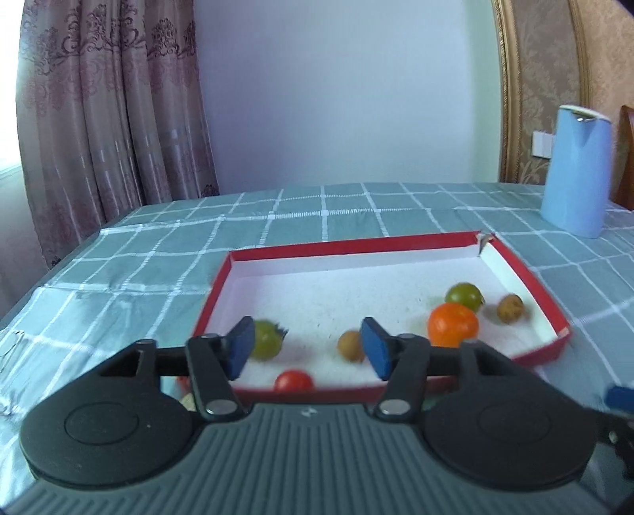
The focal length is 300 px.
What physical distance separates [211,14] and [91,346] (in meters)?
1.352

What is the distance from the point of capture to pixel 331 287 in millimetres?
310

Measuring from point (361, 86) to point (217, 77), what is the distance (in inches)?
24.35

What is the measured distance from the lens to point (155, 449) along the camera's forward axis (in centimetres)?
4.3

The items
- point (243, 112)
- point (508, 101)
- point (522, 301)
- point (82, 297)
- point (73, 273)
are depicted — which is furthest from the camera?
point (243, 112)

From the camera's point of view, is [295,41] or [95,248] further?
[295,41]

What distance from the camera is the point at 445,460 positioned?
4.1 centimetres

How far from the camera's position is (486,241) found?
0.326m

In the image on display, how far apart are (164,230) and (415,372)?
1.718 feet

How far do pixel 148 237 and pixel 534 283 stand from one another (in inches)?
22.68

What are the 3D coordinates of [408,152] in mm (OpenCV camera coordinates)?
(379, -376, 1041)

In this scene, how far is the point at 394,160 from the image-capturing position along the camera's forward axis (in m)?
1.072

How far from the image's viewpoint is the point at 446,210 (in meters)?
0.480

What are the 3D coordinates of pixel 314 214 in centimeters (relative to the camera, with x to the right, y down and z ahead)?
(0.8, -6.3, 50.2)

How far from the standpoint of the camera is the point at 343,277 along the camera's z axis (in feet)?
1.068

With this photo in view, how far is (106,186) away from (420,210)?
0.864m

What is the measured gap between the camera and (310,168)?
118.6 centimetres

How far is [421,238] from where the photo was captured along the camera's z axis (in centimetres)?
33.2

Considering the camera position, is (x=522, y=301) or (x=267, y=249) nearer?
(x=522, y=301)

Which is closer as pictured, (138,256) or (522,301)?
(522,301)

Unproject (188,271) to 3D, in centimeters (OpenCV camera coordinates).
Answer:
(-15.8, 2.7, 36.4)

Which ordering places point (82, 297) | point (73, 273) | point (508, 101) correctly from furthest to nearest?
point (508, 101) > point (73, 273) > point (82, 297)

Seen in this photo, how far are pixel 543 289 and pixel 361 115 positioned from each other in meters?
0.978
